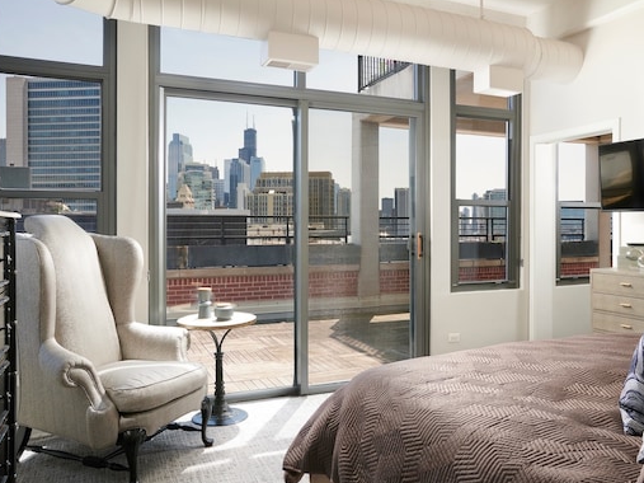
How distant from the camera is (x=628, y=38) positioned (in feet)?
13.6

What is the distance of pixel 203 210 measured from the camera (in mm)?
4096

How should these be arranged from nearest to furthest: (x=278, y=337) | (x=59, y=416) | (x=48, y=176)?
(x=59, y=416) < (x=48, y=176) < (x=278, y=337)

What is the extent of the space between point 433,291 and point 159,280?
2269 millimetres

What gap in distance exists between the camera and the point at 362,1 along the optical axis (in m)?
3.51

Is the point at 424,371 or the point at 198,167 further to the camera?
the point at 198,167

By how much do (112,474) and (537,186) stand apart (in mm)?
4132

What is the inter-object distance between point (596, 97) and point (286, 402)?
3.44m

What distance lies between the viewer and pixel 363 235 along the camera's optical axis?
15.1ft

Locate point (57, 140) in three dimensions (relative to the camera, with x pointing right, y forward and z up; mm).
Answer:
(-1713, 3677, 657)

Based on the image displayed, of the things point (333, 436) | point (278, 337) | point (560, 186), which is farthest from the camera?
point (560, 186)

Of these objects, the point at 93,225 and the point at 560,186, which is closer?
the point at 93,225

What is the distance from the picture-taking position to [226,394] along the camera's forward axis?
13.3 feet

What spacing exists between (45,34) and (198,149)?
1185 mm

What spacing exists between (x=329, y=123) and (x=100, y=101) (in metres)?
1.68

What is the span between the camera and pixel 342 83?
4.50 m

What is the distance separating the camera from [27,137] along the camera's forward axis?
11.9ft

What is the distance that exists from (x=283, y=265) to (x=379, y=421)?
2.60m

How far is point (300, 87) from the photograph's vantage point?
4.27 m

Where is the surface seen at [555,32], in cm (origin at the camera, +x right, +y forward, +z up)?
(204, 471, 182)

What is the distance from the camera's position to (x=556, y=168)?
217 inches

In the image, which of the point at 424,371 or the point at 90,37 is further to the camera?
the point at 90,37

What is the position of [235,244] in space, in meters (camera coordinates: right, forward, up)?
(-0.65, 4.21, -0.02)
